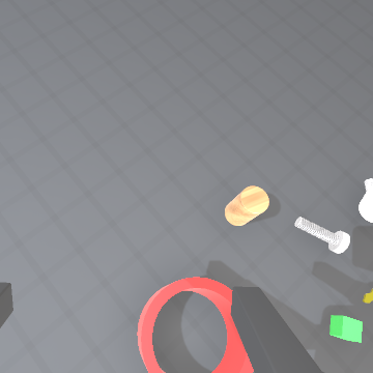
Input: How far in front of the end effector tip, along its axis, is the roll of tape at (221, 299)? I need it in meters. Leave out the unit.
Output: 0.15
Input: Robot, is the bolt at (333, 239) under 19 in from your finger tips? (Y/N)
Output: Y.
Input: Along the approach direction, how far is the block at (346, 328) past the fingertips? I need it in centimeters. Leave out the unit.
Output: 16
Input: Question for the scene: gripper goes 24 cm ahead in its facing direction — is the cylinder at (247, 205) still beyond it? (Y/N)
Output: N.
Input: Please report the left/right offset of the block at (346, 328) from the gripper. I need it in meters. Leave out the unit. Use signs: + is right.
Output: +0.19
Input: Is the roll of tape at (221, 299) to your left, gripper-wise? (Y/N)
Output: N.
